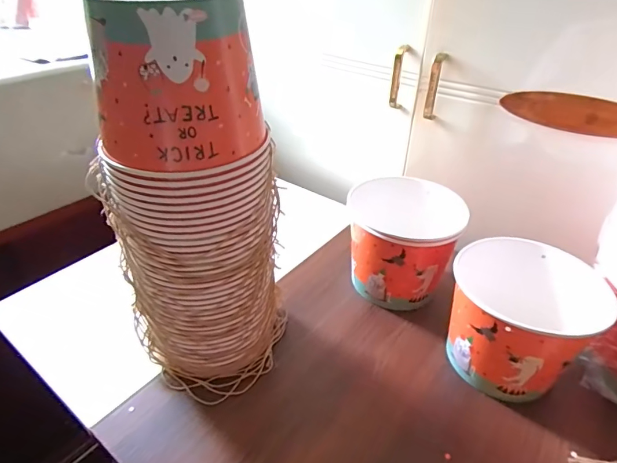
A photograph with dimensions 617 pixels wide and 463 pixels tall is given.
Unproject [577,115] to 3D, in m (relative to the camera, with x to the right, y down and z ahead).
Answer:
(0.371, -0.161, 0.581)

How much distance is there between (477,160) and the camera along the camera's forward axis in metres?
0.872

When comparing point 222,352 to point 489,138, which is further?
point 489,138

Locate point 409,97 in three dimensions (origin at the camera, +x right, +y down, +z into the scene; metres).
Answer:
(0.174, -0.233, 0.726)

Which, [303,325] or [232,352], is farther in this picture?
[303,325]

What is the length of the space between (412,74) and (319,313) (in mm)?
425

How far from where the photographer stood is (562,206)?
861 millimetres

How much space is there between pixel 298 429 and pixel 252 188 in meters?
0.272

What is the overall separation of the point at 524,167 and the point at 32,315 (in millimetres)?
941

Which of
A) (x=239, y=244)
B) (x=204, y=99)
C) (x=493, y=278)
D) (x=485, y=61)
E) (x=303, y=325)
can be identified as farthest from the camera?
(x=485, y=61)

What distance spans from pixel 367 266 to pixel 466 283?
0.148m

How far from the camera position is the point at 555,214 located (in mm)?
871

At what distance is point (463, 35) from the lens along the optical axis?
65.4 cm

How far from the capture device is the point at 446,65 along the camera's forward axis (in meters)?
0.645

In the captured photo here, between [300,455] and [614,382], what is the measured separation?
38.5 centimetres

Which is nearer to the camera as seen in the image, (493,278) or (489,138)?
(493,278)

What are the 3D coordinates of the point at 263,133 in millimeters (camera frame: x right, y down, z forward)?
(-46, -99, 421)

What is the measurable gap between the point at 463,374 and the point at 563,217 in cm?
52.1

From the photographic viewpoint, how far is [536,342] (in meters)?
0.440

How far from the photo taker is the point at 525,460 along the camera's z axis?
0.452 metres

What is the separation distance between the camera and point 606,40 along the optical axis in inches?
23.60

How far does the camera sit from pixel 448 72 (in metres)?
0.649

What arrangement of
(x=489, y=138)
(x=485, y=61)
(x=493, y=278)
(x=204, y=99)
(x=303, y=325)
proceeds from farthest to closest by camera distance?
1. (x=489, y=138)
2. (x=485, y=61)
3. (x=303, y=325)
4. (x=493, y=278)
5. (x=204, y=99)
